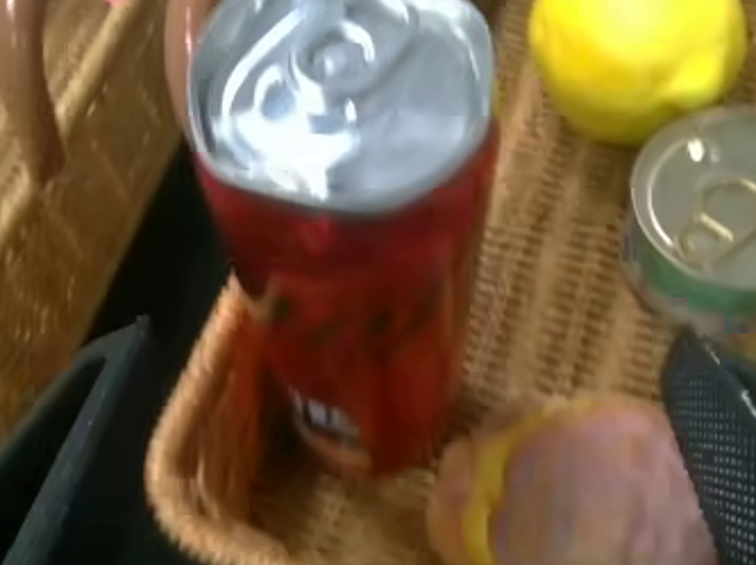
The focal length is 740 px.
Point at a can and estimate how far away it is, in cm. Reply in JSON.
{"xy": [343, 125], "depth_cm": 11.5}
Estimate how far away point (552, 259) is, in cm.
27.1
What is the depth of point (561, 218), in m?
0.28
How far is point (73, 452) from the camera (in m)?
0.09
